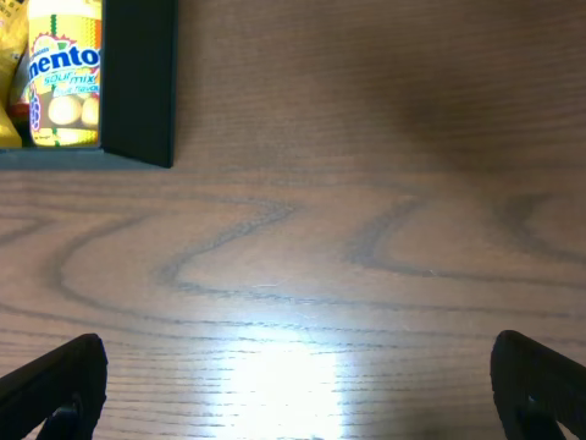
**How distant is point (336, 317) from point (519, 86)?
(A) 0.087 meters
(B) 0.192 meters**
B

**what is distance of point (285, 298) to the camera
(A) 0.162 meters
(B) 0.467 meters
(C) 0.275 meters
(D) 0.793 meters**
C

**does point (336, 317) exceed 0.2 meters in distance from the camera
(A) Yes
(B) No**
A

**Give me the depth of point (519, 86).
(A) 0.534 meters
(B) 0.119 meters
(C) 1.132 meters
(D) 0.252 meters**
D

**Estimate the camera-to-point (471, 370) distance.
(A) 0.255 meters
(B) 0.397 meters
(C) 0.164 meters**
A

